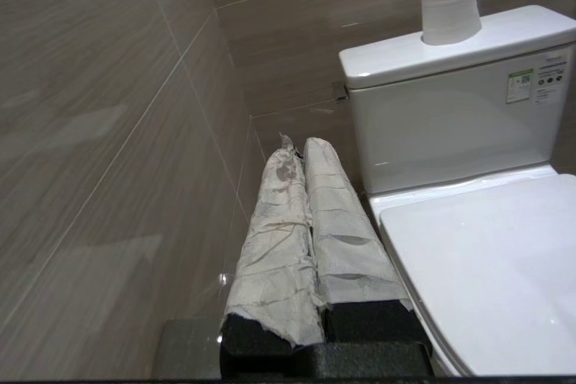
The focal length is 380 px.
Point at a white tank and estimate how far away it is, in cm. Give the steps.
Pixel: (457, 104)
Opposite edges: (354, 120), (570, 77)
Span in the image = sqrt((570 - 354)**2 + (120 - 77)**2) = 220 px
Real span ~ 40.6 cm
Depth = focal length * real span / span in the image = 380 * 40.6 / 220 = 70.1 cm
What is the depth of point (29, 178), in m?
0.273
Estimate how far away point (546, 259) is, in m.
0.638
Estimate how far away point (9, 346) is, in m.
0.234
